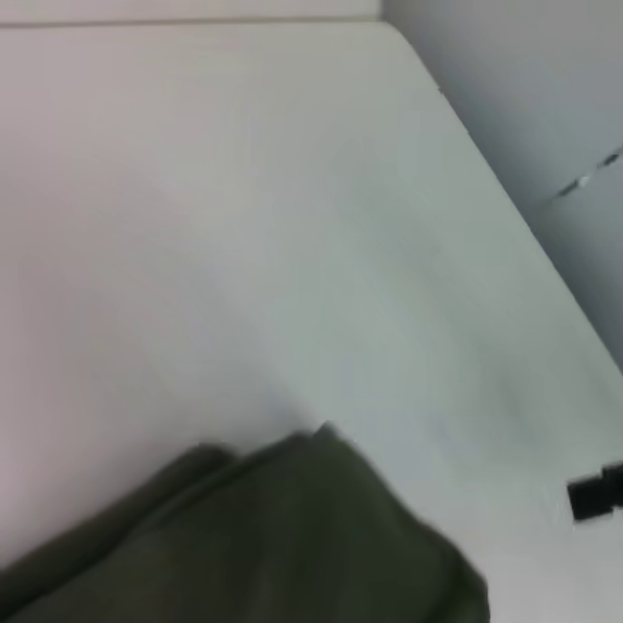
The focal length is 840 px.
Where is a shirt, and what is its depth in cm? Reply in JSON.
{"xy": [261, 567], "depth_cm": 31.8}
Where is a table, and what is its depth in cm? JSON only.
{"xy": [275, 250], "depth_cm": 47.2}
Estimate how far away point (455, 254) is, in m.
0.60
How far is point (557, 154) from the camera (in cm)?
68.2
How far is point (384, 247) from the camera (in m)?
0.54
